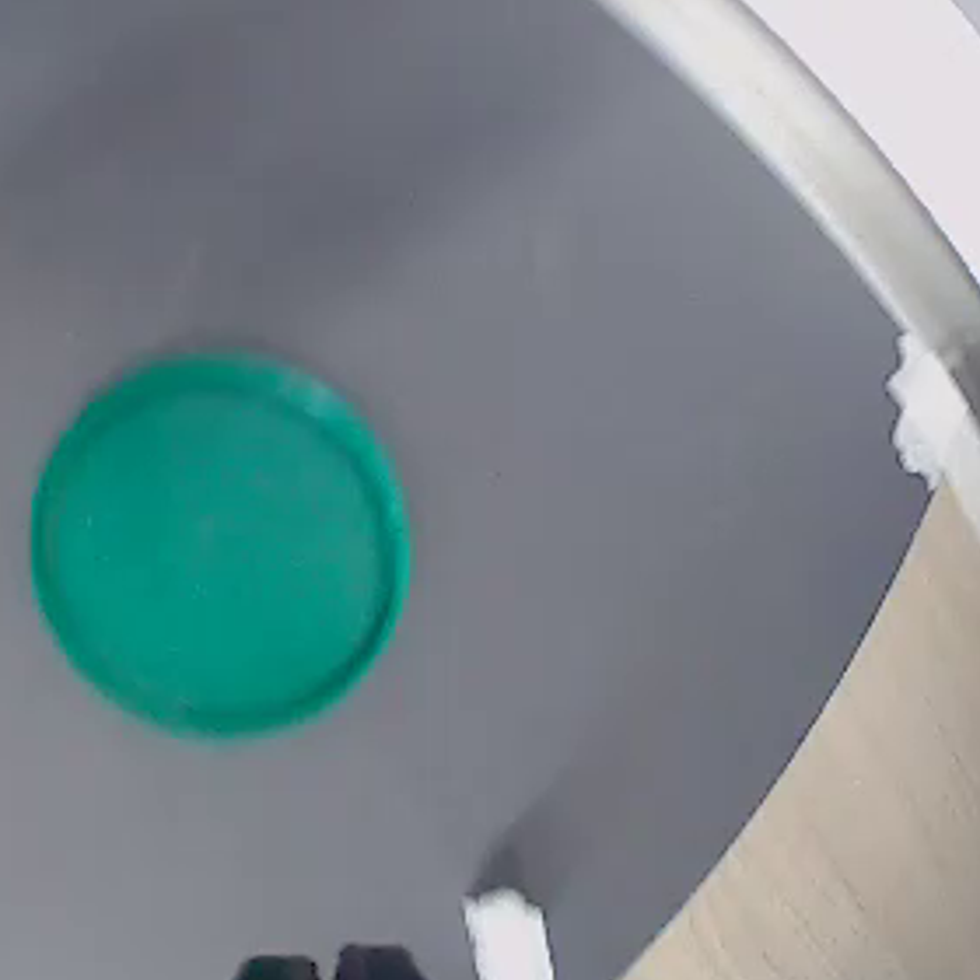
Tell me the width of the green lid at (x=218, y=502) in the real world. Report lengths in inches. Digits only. 3.3
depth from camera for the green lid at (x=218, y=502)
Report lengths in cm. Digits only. 22.2
